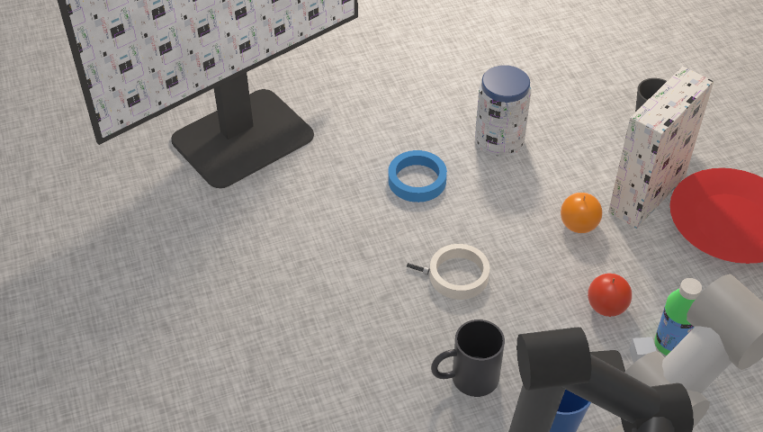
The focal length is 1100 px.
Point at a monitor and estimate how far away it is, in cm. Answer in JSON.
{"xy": [190, 60], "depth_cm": 179.2}
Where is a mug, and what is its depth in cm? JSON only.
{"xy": [471, 369], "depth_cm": 158.8}
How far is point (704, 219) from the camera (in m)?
1.865
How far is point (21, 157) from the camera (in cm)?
197.0
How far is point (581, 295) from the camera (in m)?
1.764
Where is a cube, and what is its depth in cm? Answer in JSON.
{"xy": [641, 347], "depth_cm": 166.1}
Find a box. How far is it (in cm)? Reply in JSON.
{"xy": [659, 146], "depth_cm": 171.3}
